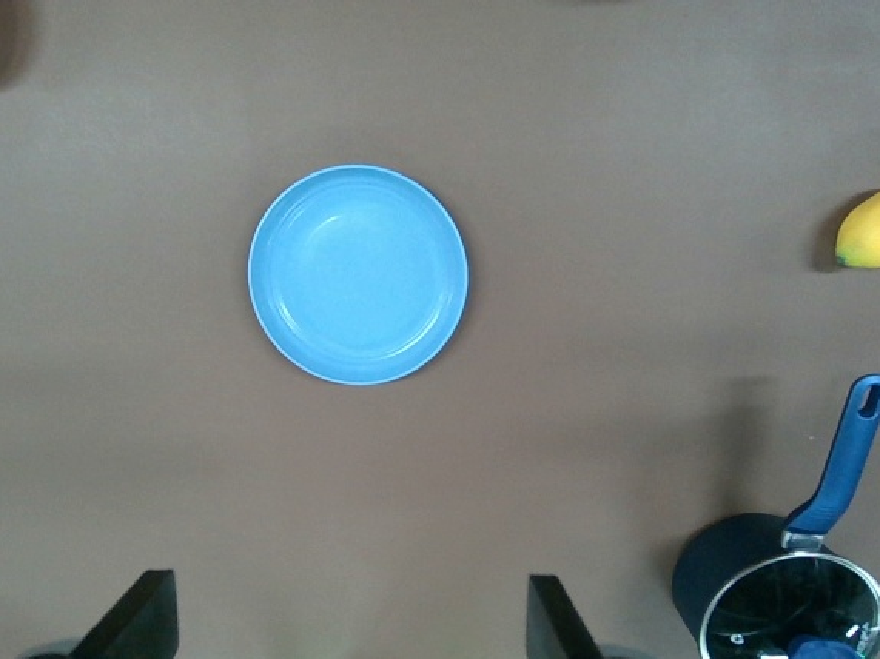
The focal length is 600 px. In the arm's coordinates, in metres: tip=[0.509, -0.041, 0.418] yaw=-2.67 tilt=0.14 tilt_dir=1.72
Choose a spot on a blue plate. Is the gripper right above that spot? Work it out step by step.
Blue plate: at (356, 254)
Where the gripper would land: (400, 326)
Gap right in the picture ≈ -0.040 m
Gap up in the picture ≈ 0.067 m
Picture right, in the arm's axes = (cos(yaw), sin(yaw)) = (cos(-2.67), sin(-2.67)) = (-0.891, -0.454)
Picture up, in the arm's axes = (-sin(yaw), cos(yaw)) = (0.454, -0.891)
Move = gap right × picture right + gap up × picture up = -0.040 × (-0.891, -0.454) + 0.067 × (0.454, -0.891) = (0.066, -0.042) m
New position = tip + move = (0.509, -0.041) + (0.066, -0.042) = (0.575, -0.083) m
Length of the move = √(0.066² + (-0.042)²) = 0.078 m
Lined up (within 0.02 m)? 0.078 ≥ 0.02, so no
